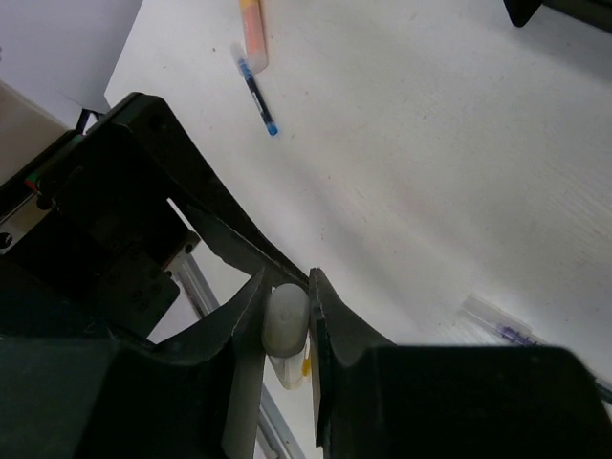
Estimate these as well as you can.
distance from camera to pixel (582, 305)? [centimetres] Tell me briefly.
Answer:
22.5 centimeters or so.
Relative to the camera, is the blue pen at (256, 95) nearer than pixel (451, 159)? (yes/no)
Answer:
no
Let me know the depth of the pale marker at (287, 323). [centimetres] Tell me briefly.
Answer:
That's 11.4 centimeters.
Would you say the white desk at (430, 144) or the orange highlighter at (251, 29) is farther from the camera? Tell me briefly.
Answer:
The orange highlighter is further.
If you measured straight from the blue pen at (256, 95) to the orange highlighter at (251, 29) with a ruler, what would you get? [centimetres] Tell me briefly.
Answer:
Estimated: 7.6 centimeters.
